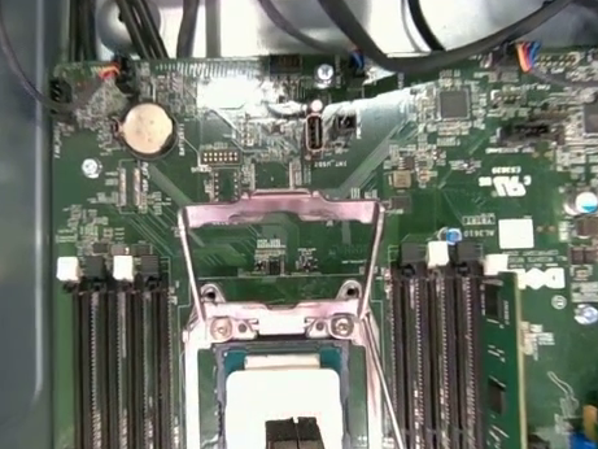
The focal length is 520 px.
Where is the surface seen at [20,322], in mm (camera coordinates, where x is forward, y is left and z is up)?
(177, 100, -35)

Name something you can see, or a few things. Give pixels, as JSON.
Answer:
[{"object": "cpu cover", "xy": [283, 213]}]

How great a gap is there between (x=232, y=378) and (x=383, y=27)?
0.159 metres

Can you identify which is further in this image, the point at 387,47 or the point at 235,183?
the point at 387,47

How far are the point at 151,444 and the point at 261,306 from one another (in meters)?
0.068

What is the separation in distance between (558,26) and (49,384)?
0.259 metres

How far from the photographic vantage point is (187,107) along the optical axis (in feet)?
0.674

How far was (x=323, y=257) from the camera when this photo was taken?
20.5 cm

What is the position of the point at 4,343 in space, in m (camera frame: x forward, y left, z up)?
(0.165, 0.099, -0.040)

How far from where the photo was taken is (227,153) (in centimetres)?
20.5

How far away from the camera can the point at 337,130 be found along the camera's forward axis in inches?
7.97

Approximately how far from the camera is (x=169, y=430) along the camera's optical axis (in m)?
0.194

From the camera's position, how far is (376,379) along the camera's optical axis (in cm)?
20.0

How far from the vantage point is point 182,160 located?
204mm

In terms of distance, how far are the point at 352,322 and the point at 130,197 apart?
100 millimetres

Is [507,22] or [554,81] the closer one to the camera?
[554,81]

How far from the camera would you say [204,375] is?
197 mm
